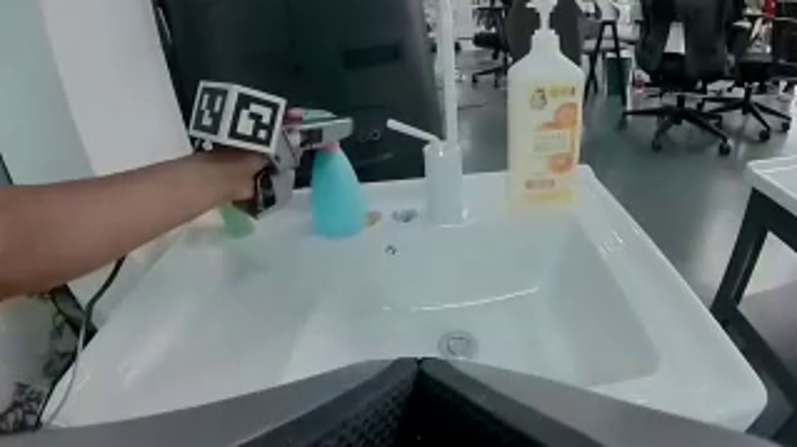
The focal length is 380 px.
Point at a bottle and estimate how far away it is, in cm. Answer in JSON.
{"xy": [548, 86], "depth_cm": 48.3}
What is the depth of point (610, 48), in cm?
260.6
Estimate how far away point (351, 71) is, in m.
0.740
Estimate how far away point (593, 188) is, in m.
0.585
